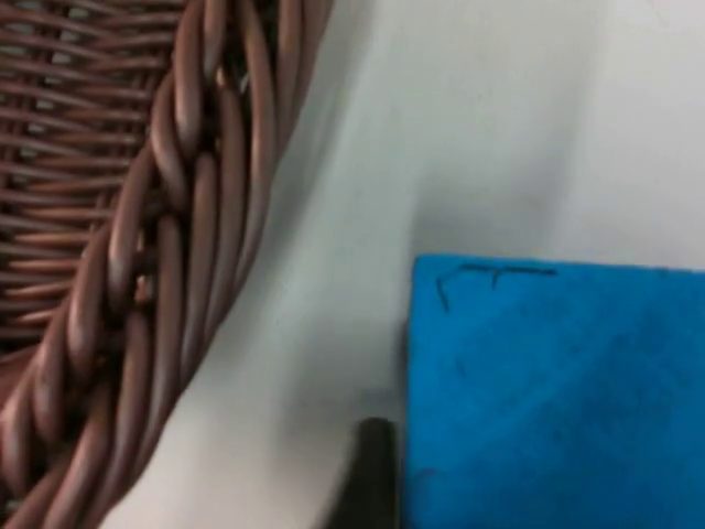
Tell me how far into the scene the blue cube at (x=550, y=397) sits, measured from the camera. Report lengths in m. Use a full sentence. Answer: From the lens, the blue cube at (x=550, y=397) is about 0.088 metres away.
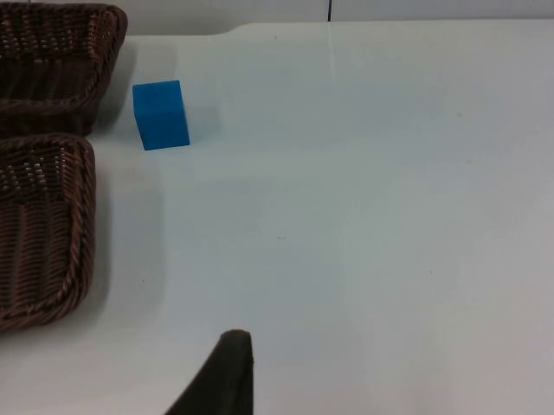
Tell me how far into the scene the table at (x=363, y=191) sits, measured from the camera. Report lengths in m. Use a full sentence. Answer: From the lens, the table at (x=363, y=191) is about 0.521 metres away.
